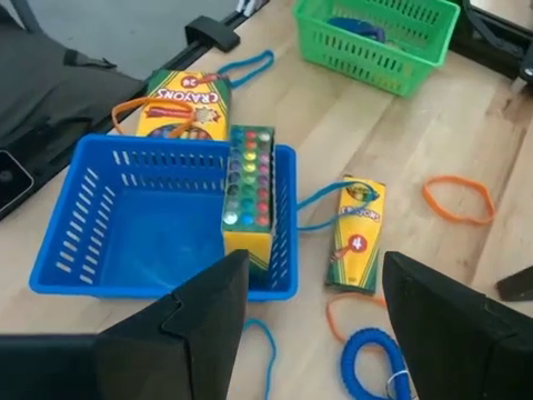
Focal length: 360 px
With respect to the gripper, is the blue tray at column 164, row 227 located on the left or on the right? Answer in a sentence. The side of the gripper that the blue tray at column 164, row 227 is on is the left.
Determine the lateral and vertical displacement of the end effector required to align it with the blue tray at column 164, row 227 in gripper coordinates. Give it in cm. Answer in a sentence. To center the blue tray at column 164, row 227 on the tool axis, the gripper moves 11 cm to the left and 6 cm down.
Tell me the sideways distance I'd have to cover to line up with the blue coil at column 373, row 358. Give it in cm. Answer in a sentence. Relative to the jaws, the side-to-side position of the blue coil at column 373, row 358 is 5 cm to the right.
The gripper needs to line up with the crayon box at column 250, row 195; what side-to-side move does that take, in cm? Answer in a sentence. The sideways correction needed to align the end effector with the crayon box at column 250, row 195 is 3 cm to the left.
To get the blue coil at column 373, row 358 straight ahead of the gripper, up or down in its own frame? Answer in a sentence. In gripper coordinates, the vertical direction toward the blue coil at column 373, row 358 is down.
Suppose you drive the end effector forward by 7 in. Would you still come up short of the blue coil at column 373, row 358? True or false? false
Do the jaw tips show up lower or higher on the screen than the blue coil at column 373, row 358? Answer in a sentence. In the image, the jaw tips appear higher than the blue coil at column 373, row 358.
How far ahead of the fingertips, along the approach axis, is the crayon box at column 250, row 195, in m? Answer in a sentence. Moving straight along its axis, the tool tip reaches the level of the crayon box at column 250, row 195 after 0.09 m.
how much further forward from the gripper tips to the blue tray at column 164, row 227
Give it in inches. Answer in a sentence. Along where the gripper points, the separation between its tips and the blue tray at column 164, row 227 is 6 in.
